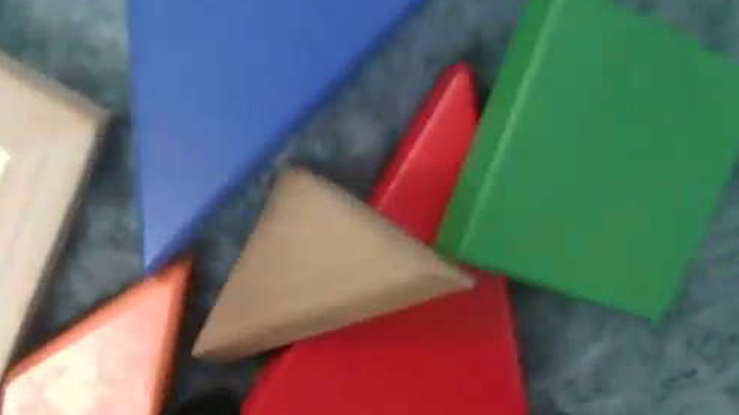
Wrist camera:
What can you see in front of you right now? I see several flat geometric blocks in blue, green, red, orange and natural wood tones, some overlapping, on a mottled grey surface.
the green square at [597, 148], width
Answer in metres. approximately 0.035 m
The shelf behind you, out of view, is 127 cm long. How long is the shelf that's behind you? 127 cm
